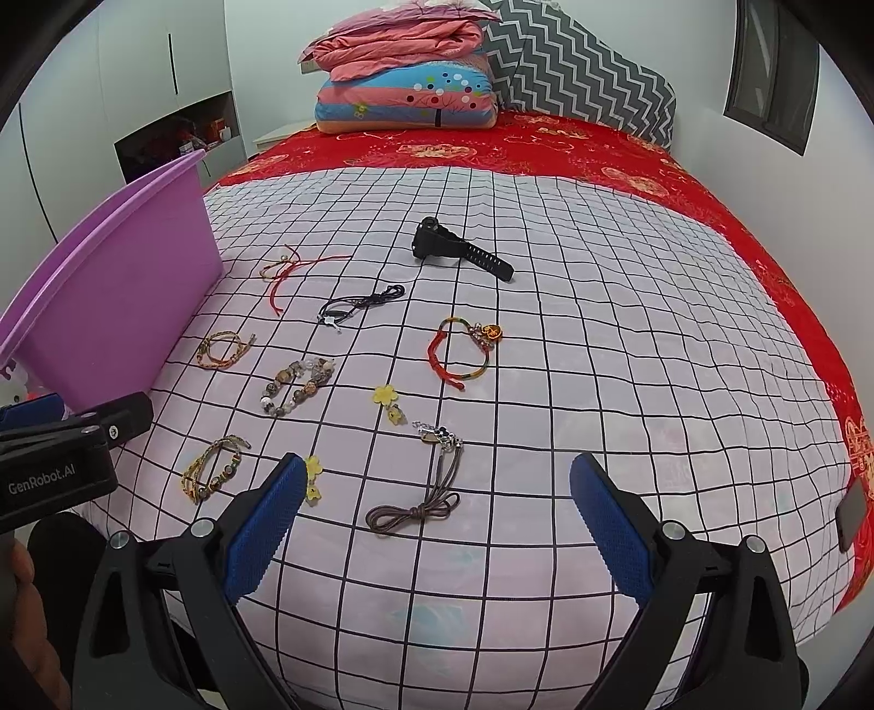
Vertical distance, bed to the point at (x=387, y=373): 0.00 meters
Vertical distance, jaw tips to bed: 0.11 meters
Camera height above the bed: 0.24 meters
